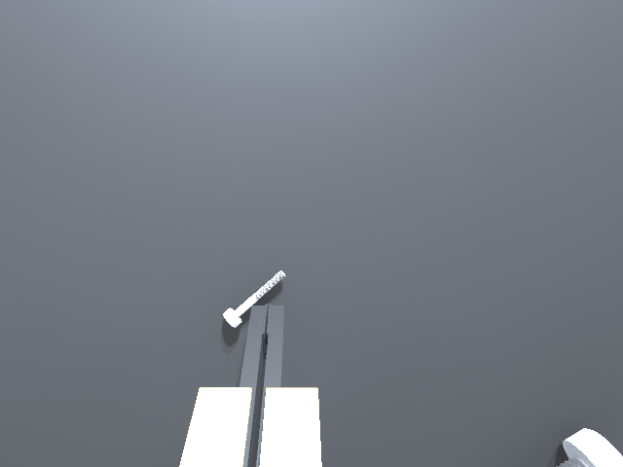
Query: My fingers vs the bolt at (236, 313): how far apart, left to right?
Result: Left by 0.5 inches.
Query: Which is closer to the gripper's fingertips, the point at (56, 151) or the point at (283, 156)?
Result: The point at (283, 156).
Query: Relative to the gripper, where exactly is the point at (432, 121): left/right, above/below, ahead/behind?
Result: Right by 2.5 inches, up by 2.6 inches, forward by 1.4 inches.
